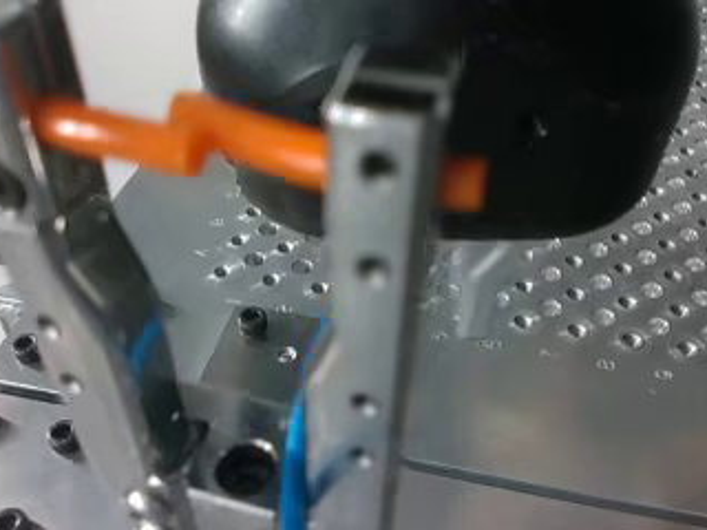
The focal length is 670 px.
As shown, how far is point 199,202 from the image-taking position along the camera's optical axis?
30.5 centimetres

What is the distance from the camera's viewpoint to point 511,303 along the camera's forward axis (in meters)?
0.263

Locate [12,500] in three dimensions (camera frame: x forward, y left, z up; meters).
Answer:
(0.199, 0.100, -0.069)

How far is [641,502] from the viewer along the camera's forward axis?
203 mm

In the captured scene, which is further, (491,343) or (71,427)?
(491,343)

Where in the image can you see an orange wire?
[228,138]

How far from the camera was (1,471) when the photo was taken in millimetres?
206

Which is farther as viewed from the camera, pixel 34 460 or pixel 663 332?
pixel 663 332

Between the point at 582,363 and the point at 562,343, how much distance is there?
0.035 feet

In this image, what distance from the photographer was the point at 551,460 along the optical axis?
21.3cm

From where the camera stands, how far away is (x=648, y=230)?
11.87 inches

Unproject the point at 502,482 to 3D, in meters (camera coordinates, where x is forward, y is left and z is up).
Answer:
(0.207, -0.046, -0.068)

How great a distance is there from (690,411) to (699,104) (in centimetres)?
22.4

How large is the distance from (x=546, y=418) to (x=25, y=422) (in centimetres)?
17.0

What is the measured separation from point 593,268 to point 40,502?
219mm

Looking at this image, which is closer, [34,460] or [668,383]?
[34,460]

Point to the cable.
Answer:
[297, 464]

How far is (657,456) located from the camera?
215mm

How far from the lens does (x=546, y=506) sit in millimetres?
201
